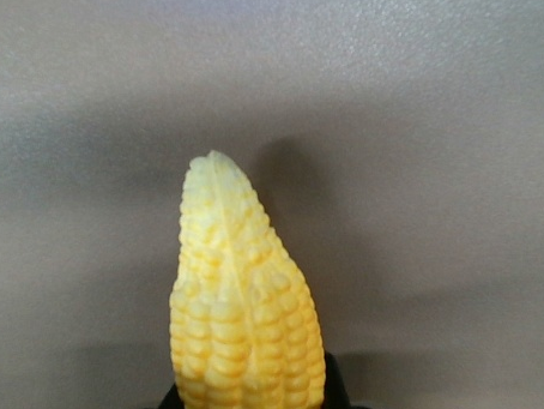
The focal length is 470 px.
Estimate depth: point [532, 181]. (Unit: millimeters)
128 millimeters.
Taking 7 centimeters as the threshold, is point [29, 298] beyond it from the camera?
Yes.
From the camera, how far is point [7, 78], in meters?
0.134 meters.
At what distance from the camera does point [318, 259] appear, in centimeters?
14.1 centimeters.
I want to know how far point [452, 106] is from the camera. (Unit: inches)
4.9 inches.
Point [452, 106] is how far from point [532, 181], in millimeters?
32 millimeters.
